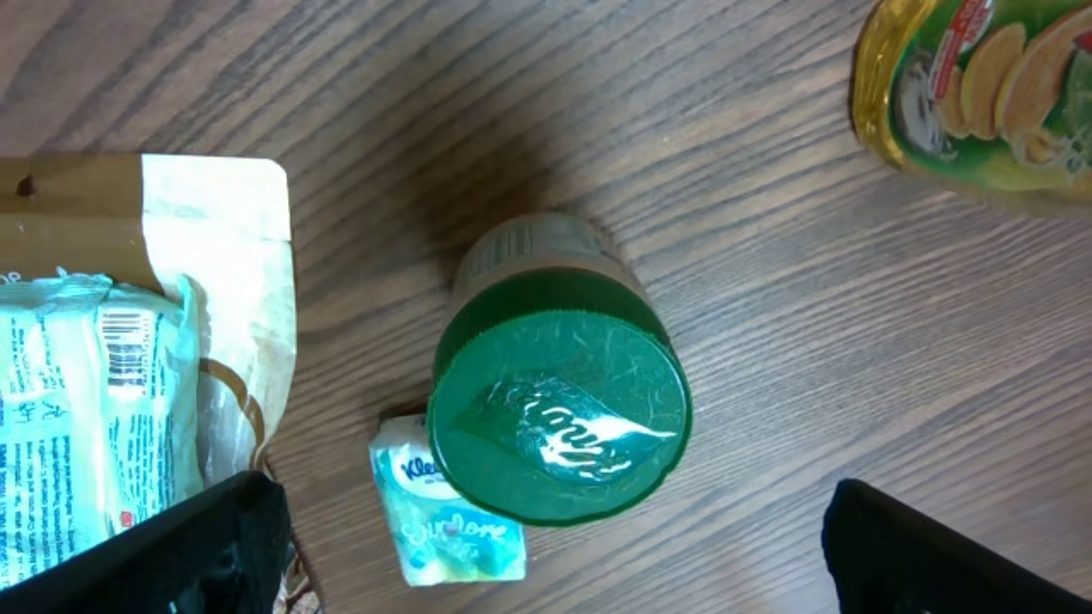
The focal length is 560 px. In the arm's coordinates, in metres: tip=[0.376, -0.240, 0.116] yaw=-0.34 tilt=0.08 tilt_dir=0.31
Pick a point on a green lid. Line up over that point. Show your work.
Green lid: at (558, 406)
Going straight down, the gripper lands at: (534, 387)
Error right in the picture ≈ 0.006 m
Error up in the picture ≈ -0.004 m
Picture right, in the arm's axes = (cos(yaw), sin(yaw)) = (cos(-0.34), sin(-0.34)) = (0.943, -0.333)
Picture up, in the arm's axes = (-sin(yaw), cos(yaw)) = (0.333, 0.943)
Move = error right · picture right + error up · picture up = 0.006 · (0.943, -0.333) + (-0.004) · (0.333, 0.943) = (0.004, -0.006) m
Target = tip + move = (0.376, -0.240) + (0.004, -0.006) = (0.380, -0.246) m
Distance to move = √(0.004² + (-0.006)²) = 0.007 m
Lined up to begin with (within 0.02 m)? 0.007 < 0.02, so yes
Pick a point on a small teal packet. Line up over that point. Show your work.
Small teal packet: at (461, 544)
Going straight down, the gripper lands at: (534, 387)
Error right in the picture ≈ -0.029 m
Error up in the picture ≈ -0.111 m
Picture right, in the arm's axes = (cos(yaw), sin(yaw)) = (cos(-0.34), sin(-0.34)) = (0.943, -0.333)
Picture up, in the arm's axes = (-sin(yaw), cos(yaw)) = (0.333, 0.943)
Move = error right · picture right + error up · picture up = -0.029 · (0.943, -0.333) + (-0.111) · (0.333, 0.943) = (-0.064, -0.095) m
Target = tip + move = (0.376, -0.240) + (-0.064, -0.095) = (0.312, -0.335) m
Distance to move = √((-0.064)² + (-0.095)²) = 0.115 m
Lined up to begin with (within 0.02 m)? 0.115 ≥ 0.02, so no
